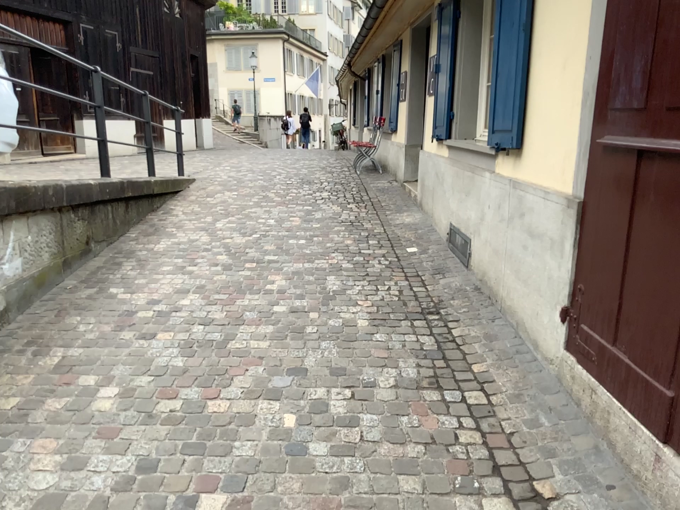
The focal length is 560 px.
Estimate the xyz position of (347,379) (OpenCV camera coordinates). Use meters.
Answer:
(0.07, 0.63, 2.82)

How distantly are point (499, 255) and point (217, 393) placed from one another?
1814 millimetres

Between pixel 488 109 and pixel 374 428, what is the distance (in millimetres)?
2058

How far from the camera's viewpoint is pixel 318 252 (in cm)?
498

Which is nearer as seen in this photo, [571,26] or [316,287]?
[571,26]

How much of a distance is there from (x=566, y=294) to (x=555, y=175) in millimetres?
562

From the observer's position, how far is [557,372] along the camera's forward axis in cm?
258

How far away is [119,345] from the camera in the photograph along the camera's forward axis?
10.3ft

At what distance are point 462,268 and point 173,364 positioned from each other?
237 cm

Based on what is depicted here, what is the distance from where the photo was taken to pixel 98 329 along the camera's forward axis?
3336 mm

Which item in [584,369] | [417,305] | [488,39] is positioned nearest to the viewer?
[584,369]

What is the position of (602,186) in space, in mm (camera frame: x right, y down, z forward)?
(1036, -267, 2150)

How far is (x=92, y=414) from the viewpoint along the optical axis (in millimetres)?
2482

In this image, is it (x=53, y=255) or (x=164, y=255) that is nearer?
(x=53, y=255)

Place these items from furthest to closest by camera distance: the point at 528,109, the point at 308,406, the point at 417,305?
the point at 417,305 → the point at 528,109 → the point at 308,406

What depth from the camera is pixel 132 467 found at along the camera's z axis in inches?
84.5

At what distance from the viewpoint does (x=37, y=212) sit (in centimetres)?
384

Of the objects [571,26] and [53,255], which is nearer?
[571,26]

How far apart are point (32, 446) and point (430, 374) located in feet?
6.02

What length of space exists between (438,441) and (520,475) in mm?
352

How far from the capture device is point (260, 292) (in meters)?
4.00

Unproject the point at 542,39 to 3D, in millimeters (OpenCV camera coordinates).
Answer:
(1024, -1062, 2748)

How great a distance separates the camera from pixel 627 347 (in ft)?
6.56
